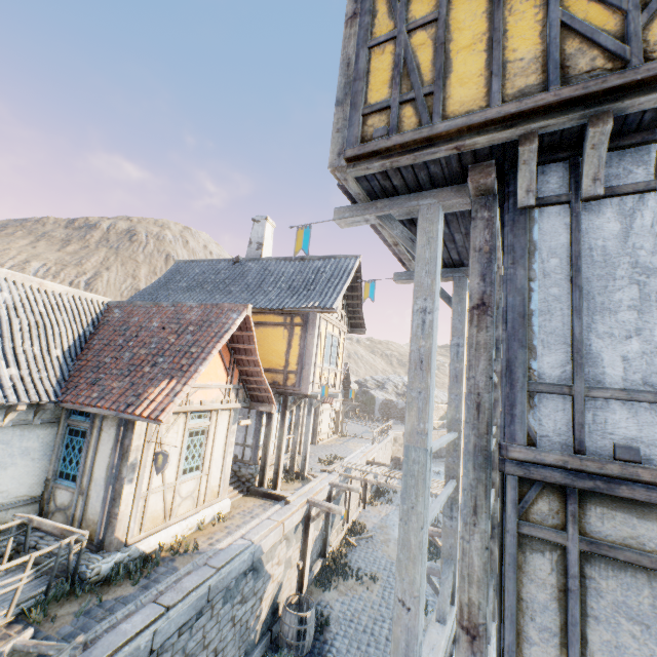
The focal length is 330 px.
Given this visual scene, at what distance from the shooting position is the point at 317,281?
13.6 m

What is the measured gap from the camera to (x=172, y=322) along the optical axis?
9.35m

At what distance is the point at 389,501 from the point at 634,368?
23348 mm

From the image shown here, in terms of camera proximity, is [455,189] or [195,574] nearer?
[455,189]

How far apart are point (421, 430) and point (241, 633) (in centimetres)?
883

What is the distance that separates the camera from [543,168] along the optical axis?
10.8ft

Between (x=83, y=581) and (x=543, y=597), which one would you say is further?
(x=83, y=581)

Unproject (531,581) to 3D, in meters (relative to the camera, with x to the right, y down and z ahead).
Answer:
(1.69, 2.11, 2.74)

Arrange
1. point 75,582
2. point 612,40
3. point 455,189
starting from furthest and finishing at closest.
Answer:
point 75,582
point 455,189
point 612,40

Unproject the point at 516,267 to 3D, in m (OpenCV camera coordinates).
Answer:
(1.84, -0.60, 3.20)

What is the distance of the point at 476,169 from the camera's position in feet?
11.4

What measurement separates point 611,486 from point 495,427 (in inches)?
116

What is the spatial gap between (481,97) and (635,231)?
1836 millimetres

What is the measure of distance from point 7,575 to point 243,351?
6656 mm

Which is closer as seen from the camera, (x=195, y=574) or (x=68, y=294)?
(x=195, y=574)

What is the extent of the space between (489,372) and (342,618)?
12092 mm

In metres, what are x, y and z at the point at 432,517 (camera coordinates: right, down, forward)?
(1.28, 2.33, 4.05)

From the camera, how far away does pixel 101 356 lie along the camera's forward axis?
29.1ft

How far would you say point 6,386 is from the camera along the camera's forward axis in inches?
270

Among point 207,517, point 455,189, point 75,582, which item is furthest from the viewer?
point 207,517

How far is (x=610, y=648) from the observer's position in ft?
8.04

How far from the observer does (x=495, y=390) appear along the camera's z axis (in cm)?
571

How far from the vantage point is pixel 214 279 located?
50.7 ft
